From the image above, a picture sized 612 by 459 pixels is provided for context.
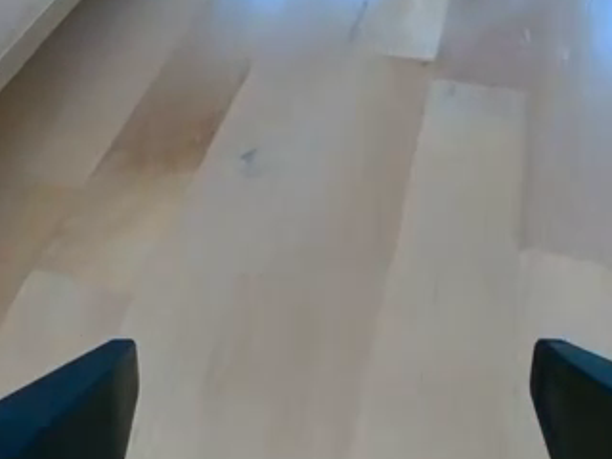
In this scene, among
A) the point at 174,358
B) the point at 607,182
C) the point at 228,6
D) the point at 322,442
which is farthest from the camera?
the point at 228,6

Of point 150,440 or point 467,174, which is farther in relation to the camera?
point 467,174

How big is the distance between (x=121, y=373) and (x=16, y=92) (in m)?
0.28

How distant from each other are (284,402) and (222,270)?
0.06 metres

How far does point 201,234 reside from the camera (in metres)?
0.26

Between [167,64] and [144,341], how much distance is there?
0.17m

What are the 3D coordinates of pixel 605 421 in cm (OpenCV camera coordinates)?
(4.1, 2.6, 8.6)

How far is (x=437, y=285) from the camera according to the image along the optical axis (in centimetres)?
23.6

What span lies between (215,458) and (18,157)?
7.09 inches

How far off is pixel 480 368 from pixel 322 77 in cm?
17.3

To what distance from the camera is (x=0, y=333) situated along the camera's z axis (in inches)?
8.91

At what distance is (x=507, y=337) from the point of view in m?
0.22

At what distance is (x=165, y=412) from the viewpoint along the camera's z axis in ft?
0.67

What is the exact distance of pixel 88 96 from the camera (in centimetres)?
31.9

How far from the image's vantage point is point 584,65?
12.59 inches

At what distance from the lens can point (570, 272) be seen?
23.8cm

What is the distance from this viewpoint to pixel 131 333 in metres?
0.23

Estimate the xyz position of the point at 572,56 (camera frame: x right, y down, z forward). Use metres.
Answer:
(0.134, -0.087, 0.325)

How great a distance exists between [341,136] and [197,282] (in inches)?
3.95

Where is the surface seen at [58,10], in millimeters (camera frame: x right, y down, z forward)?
(-121, -107, 298)

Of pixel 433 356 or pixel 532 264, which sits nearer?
pixel 433 356

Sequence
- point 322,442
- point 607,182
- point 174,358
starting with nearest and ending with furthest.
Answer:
point 322,442 → point 174,358 → point 607,182

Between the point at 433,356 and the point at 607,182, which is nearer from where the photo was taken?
the point at 433,356
